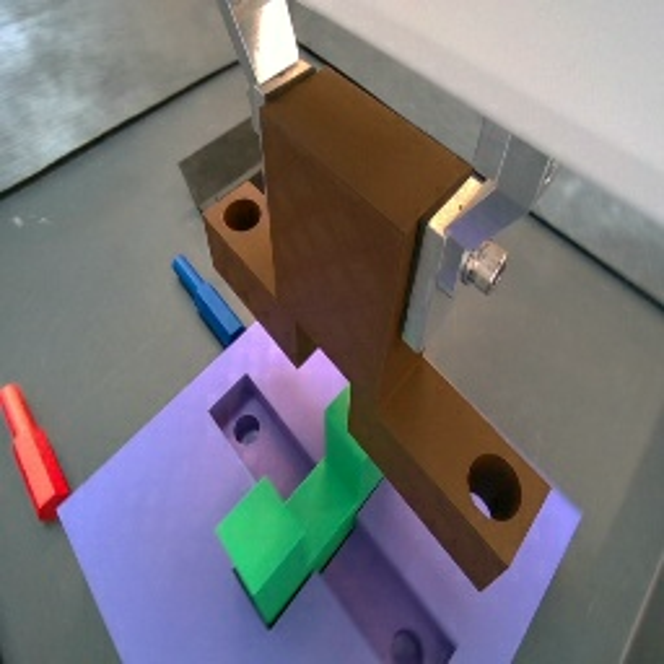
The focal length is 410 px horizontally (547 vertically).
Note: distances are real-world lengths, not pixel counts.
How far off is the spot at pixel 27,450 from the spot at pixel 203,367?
approx. 13.8 centimeters

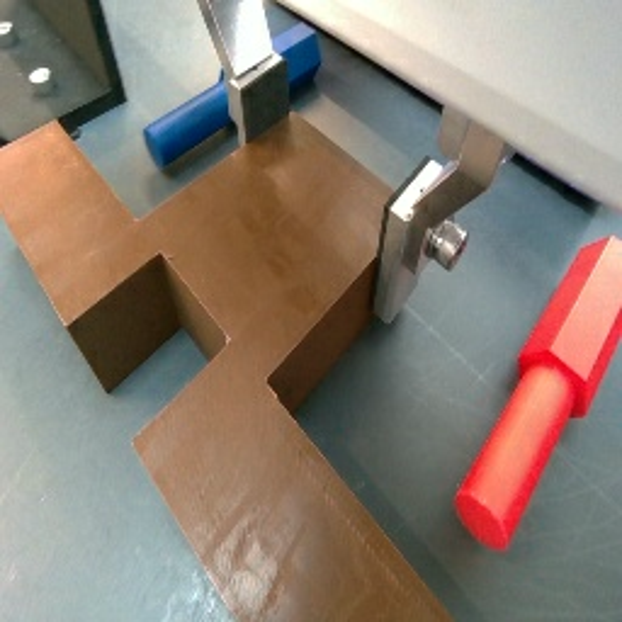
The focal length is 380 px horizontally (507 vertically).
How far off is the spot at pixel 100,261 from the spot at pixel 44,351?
approx. 4.2 centimeters

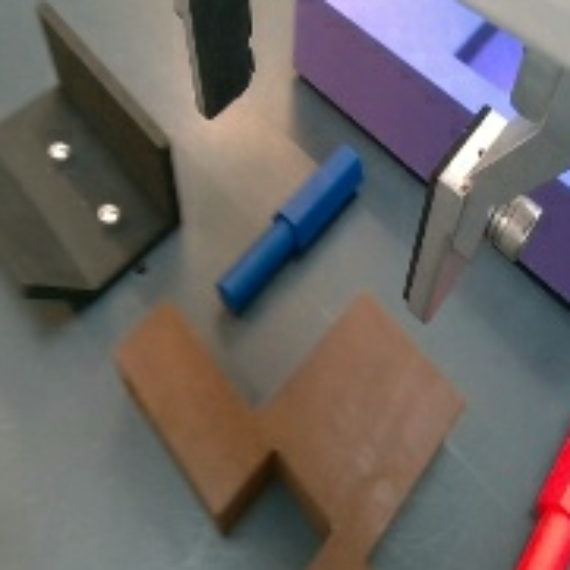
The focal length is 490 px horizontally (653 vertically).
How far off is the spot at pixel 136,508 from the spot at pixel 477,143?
approx. 18.0 centimeters

